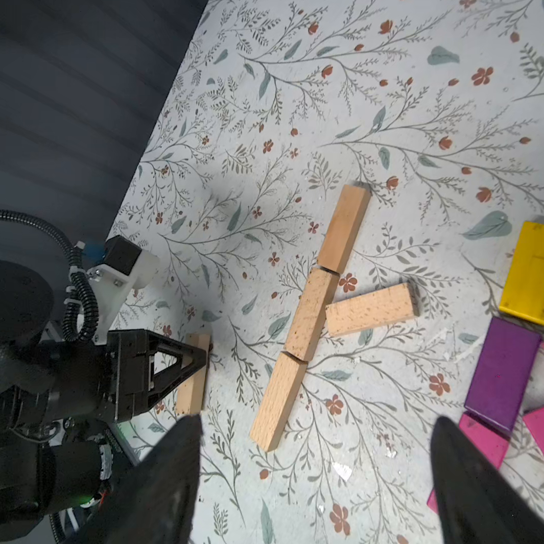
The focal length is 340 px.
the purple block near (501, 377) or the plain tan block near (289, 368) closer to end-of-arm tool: purple block
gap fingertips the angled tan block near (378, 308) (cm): 19
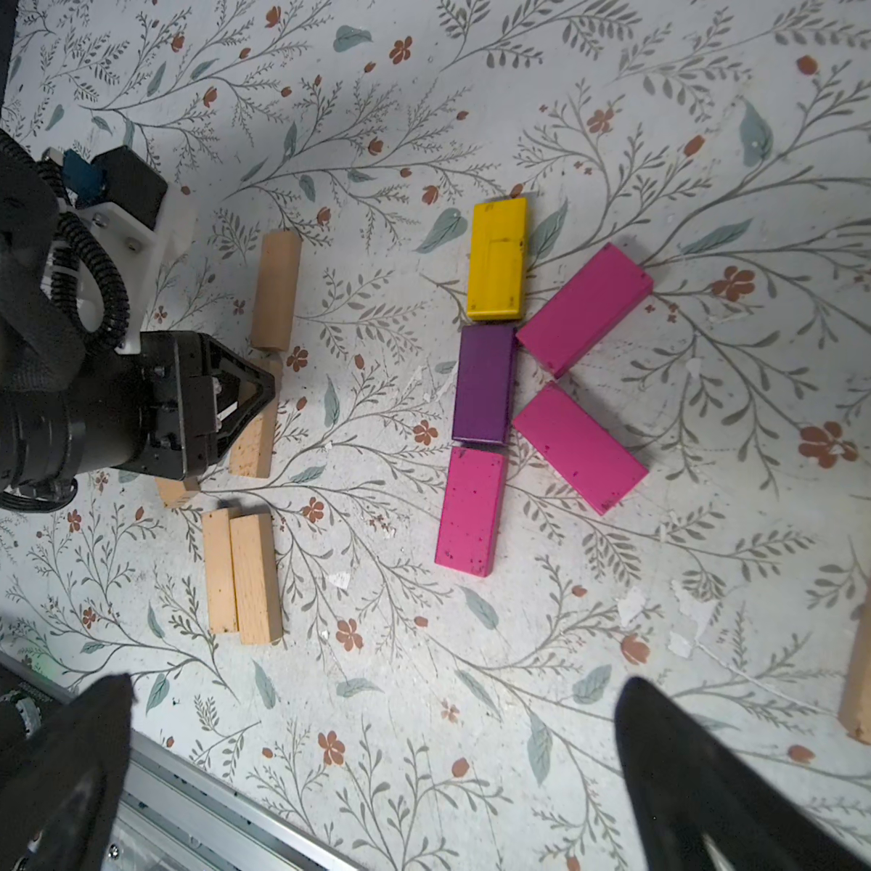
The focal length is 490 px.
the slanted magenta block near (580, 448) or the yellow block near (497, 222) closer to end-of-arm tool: slanted magenta block
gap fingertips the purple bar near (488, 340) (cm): 20
